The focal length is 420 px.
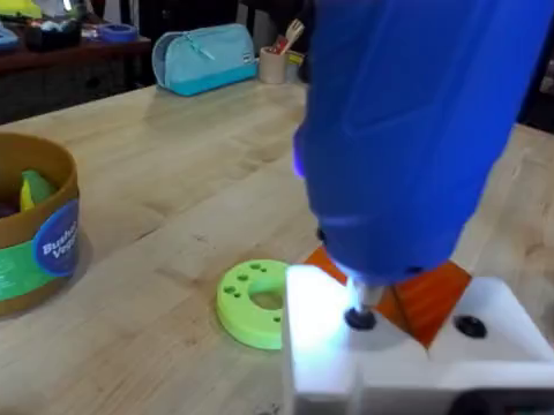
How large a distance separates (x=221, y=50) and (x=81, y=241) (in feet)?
1.57

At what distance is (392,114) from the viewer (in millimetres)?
63

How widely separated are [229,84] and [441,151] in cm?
76.1

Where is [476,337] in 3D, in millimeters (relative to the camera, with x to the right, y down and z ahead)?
(40, 26, 85)

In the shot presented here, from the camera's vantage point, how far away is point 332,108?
68 millimetres

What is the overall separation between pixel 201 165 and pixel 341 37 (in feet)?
1.59

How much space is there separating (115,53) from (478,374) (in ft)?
4.36

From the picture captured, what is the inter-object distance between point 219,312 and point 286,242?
12.0 centimetres

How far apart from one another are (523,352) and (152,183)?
17.71 inches

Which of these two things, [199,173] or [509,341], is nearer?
[509,341]

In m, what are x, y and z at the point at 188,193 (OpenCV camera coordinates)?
(-0.102, -0.017, 0.483)

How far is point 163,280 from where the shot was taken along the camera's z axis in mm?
371

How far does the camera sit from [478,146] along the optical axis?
6.7 cm

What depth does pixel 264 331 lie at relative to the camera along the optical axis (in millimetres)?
318

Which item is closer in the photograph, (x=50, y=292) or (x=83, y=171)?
(x=50, y=292)

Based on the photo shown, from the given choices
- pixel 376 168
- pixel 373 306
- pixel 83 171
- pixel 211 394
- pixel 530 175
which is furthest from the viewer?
pixel 530 175

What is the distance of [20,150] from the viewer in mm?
350

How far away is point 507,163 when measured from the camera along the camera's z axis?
0.65 m

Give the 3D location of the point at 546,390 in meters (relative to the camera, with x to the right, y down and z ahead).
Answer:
(0.044, 0.030, 0.070)

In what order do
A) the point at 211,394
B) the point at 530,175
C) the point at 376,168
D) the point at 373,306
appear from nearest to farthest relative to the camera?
1. the point at 376,168
2. the point at 373,306
3. the point at 211,394
4. the point at 530,175

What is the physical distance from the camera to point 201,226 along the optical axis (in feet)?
1.43

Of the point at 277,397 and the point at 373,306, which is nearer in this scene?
the point at 373,306

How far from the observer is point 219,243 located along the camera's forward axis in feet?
1.37
